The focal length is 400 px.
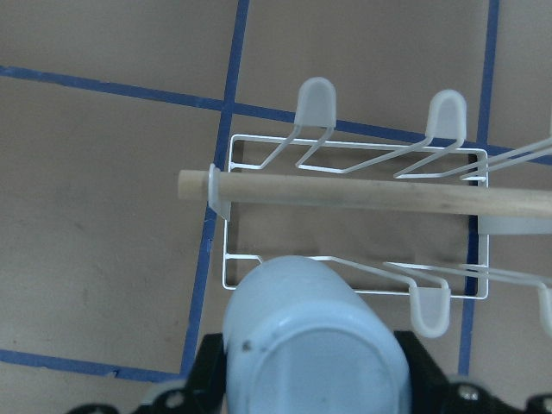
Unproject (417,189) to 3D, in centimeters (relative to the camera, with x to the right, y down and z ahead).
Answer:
(6.3, -0.8, 18.3)

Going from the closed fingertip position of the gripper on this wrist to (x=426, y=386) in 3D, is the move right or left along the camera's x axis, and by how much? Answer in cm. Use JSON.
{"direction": "right", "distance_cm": 3.2}

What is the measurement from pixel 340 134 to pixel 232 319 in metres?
0.245

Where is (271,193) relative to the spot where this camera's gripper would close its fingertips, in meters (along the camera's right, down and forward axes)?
(-0.015, -0.064, 0.019)

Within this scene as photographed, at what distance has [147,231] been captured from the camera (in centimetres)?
34.5

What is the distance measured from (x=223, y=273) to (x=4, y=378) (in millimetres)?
199

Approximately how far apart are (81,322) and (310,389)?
273 millimetres

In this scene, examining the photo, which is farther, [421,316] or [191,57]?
[191,57]

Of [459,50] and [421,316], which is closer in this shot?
[421,316]

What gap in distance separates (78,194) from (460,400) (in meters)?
0.330

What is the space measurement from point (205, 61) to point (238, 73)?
31 millimetres

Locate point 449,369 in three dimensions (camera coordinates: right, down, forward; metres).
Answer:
(0.150, 0.142, 0.350)

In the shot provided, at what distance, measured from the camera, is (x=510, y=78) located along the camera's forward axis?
1.240 ft

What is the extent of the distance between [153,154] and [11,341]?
194mm

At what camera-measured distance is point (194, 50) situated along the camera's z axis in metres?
0.361

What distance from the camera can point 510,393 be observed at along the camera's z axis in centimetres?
35.1

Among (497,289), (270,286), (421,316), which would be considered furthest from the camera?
(497,289)

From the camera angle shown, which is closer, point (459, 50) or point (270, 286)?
point (270, 286)

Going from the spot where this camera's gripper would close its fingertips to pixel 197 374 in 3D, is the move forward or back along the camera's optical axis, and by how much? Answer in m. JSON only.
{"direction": "back", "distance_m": 0.037}

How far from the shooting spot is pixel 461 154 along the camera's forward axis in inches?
14.48

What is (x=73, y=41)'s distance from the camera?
355mm

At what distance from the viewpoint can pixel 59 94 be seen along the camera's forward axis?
350 mm

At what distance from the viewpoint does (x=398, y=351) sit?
0.134 m

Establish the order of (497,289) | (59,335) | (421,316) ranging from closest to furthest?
(421,316), (59,335), (497,289)

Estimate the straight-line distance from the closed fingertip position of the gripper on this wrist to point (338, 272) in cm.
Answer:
19.5

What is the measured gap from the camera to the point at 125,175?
0.348m

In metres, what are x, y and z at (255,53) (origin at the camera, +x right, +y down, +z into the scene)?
(-0.020, -0.140, 0.365)
